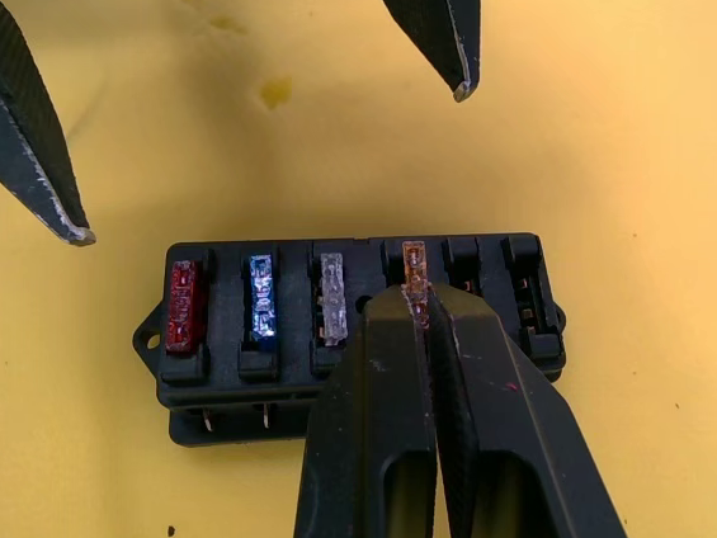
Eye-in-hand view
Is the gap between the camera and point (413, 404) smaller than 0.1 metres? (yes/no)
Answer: yes
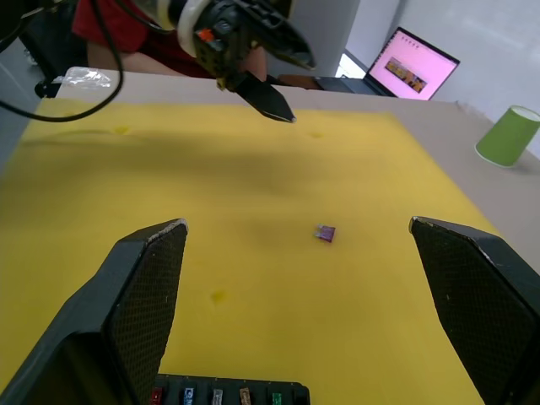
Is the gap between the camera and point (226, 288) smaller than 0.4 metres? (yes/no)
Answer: yes
